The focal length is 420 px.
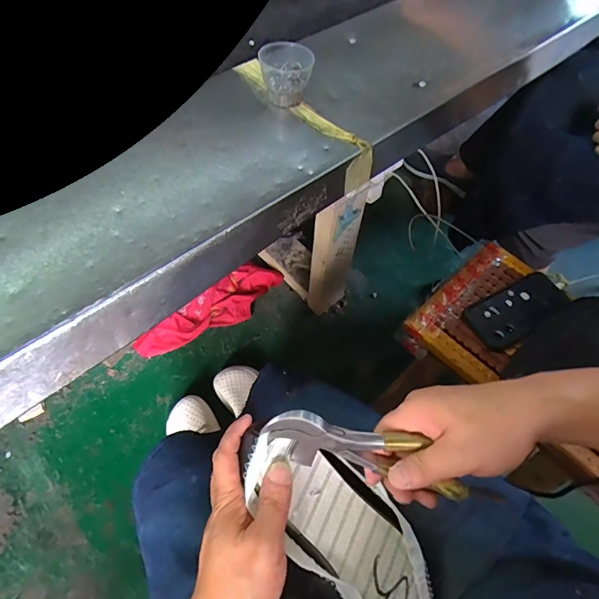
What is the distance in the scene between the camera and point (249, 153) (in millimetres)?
461

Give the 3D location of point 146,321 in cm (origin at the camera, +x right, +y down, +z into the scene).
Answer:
(-14.3, 2.0, 38.8)

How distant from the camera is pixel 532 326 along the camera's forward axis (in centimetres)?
62.8

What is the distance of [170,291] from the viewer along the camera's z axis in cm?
38.9

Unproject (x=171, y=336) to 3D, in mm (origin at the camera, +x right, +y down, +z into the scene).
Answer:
(-346, 99, 1118)

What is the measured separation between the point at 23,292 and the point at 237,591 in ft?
0.983

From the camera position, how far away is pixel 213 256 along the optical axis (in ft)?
1.324

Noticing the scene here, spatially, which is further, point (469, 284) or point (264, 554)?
point (469, 284)

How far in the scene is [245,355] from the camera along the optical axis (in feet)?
3.661

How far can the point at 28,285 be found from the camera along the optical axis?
37.3 centimetres

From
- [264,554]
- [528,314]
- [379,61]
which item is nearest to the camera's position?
[264,554]

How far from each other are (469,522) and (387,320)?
0.843 meters

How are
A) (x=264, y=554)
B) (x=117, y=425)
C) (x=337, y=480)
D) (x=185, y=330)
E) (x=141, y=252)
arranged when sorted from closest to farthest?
(x=264, y=554) < (x=337, y=480) < (x=141, y=252) < (x=117, y=425) < (x=185, y=330)

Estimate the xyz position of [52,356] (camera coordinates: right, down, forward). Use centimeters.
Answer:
(-20.6, 4.7, 34.7)

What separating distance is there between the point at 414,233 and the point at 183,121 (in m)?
0.996

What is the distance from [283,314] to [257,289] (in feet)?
0.338

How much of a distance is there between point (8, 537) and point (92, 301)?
845mm

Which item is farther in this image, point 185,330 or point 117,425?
point 185,330

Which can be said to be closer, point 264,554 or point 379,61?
point 264,554

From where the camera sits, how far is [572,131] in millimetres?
809

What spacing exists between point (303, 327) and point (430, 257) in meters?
0.494

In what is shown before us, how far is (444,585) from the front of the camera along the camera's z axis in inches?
15.48

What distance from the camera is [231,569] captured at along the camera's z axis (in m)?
0.276
